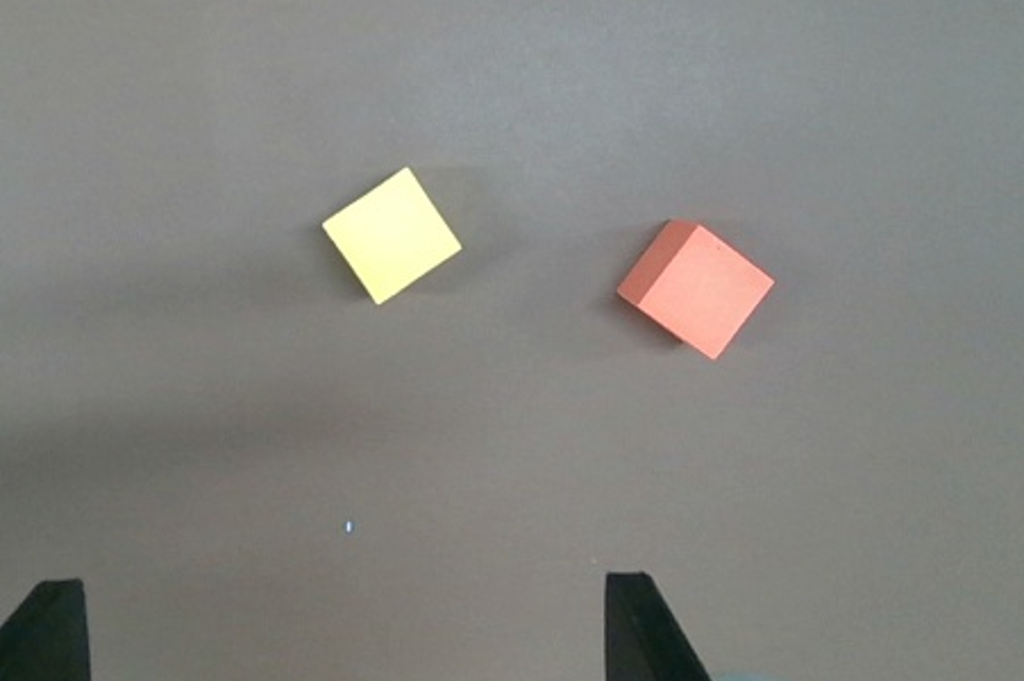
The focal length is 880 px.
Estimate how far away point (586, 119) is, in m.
0.579
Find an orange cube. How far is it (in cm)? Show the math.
Location: (695, 284)
Endpoints: (648, 251), (742, 321)
Apparent size = sqrt((742 - 648)^2 + (321 - 251)^2) = 117 px
Actual size ≈ 7.3 cm
Depth = focal length * actual size / apparent size = 880 * 7.3 / 117 = 54.9 cm
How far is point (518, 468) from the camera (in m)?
0.607
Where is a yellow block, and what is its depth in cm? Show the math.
Location: (391, 234)
Endpoints: (350, 264), (435, 207)
Apparent size = sqrt((435 - 350)^2 + (264 - 207)^2) = 102 px
Actual size ≈ 6.1 cm
Depth = focal length * actual size / apparent size = 880 * 6.1 / 102 = 52.6 cm
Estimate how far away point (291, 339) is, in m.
0.597
